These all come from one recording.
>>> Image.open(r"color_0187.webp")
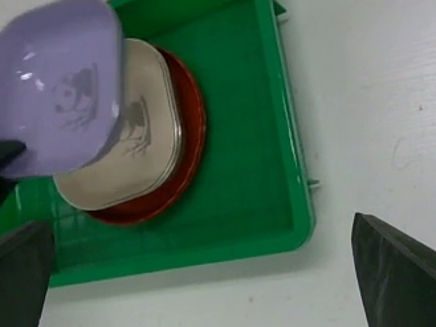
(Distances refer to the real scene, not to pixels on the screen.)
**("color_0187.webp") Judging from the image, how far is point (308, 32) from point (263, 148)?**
Close to 10.4 centimetres.

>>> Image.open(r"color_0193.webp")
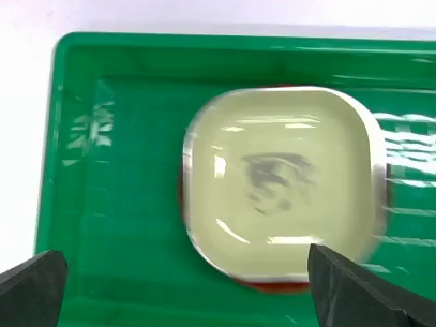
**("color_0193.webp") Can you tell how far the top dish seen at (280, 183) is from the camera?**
34.3 centimetres from the camera.

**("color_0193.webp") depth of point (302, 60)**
Approximately 34.0 centimetres.

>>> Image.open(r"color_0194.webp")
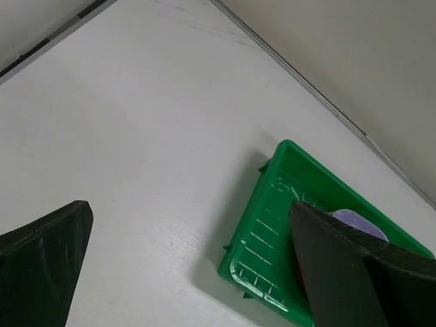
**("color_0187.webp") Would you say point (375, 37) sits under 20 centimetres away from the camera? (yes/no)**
No.

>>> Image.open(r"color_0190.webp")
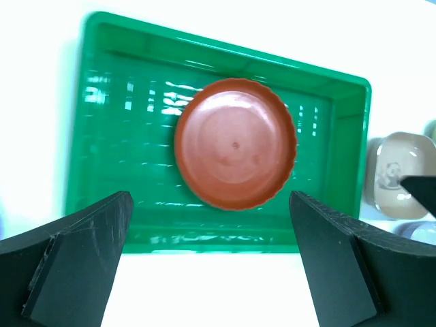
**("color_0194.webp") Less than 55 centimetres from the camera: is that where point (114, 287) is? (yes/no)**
Yes.

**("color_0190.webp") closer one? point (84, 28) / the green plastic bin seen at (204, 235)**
Point (84, 28), it seems.

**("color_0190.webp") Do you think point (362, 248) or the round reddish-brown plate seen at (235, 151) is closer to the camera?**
Point (362, 248) is nearer.

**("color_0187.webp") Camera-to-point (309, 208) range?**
Estimated at 36.7 centimetres.

